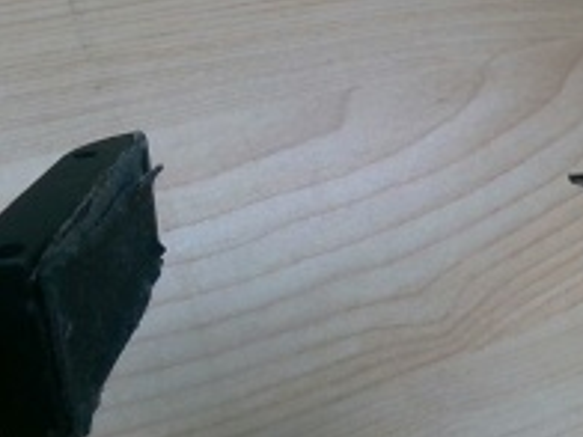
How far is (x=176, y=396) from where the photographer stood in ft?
0.475

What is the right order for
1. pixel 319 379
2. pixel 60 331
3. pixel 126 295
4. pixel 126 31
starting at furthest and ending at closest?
pixel 126 31
pixel 319 379
pixel 126 295
pixel 60 331

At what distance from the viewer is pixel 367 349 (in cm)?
15.6

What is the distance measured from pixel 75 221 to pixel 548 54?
0.188 m

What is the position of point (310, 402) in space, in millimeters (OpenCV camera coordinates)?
(5, 42, 148)

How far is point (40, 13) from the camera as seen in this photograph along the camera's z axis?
191 mm

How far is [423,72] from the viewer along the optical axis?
20.4 centimetres

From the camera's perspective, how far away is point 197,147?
0.581 ft

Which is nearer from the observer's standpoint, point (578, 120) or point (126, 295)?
point (126, 295)

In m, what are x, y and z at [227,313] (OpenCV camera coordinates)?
(-0.015, 0.022, 0.156)

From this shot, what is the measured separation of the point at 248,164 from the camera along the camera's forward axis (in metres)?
0.177

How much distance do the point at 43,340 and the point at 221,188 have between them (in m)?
0.100

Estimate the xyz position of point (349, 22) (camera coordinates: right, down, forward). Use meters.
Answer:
(0.019, -0.065, 0.210)

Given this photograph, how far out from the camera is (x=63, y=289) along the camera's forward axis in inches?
3.01

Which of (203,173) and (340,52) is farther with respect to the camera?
(340,52)

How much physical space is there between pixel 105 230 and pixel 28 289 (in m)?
0.018

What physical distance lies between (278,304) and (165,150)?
5.2 cm

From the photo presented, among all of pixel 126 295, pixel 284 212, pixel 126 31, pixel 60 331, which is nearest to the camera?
pixel 60 331

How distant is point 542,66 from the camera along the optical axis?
21.4 cm

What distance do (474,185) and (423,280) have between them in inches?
1.43

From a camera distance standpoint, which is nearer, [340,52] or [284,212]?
[284,212]

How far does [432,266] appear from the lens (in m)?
0.170
